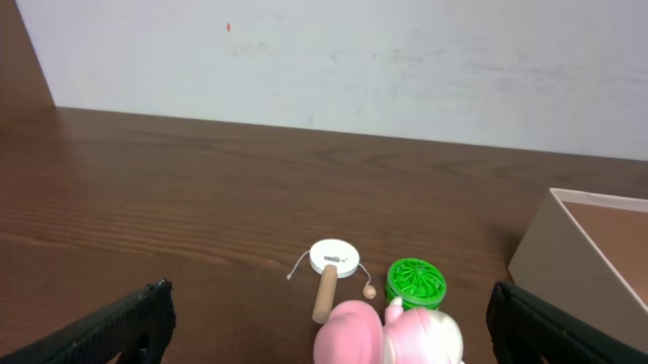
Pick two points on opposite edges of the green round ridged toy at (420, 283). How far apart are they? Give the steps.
Actual span ≈ 5.2 cm
Edge pixels: (387, 283), (444, 283)
Span in the image = 444 - 387 = 57 px
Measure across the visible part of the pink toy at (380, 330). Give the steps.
Actual span ≈ 9.9 cm
Edge pixels: (320, 330), (459, 330)
Span in the image = 459 - 320 = 139 px
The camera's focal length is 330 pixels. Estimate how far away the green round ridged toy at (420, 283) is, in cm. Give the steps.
Depth = focal length * actual span / span in the image = 330 * 5.2 / 57 = 30.1 cm
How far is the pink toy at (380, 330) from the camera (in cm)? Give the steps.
Depth = focal length * actual span / span in the image = 330 * 9.9 / 139 = 23.5 cm
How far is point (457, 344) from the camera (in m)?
0.225
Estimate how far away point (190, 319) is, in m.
0.270
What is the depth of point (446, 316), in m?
0.241
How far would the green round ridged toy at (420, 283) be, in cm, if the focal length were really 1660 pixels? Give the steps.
Depth = focal length * actual span / span in the image = 1660 * 5.2 / 57 = 151.4 cm
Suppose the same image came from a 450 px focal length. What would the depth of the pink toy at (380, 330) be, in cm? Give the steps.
Depth = focal length * actual span / span in the image = 450 * 9.9 / 139 = 32.1 cm
